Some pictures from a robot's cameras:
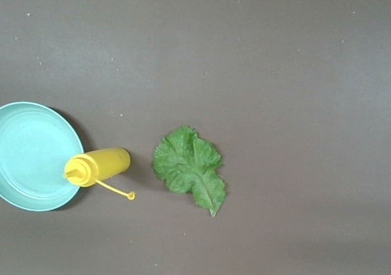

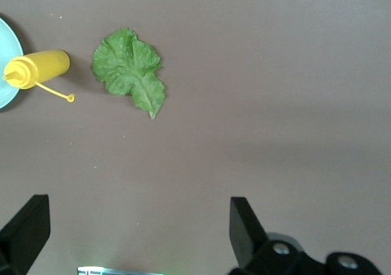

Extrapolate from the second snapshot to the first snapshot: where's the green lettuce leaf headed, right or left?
right
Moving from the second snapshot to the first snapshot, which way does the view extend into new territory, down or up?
up
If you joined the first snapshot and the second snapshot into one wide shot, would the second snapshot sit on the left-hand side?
no
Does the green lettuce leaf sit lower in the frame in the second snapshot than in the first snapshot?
no
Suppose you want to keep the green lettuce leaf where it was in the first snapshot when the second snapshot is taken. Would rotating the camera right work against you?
yes
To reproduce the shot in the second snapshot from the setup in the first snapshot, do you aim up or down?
down
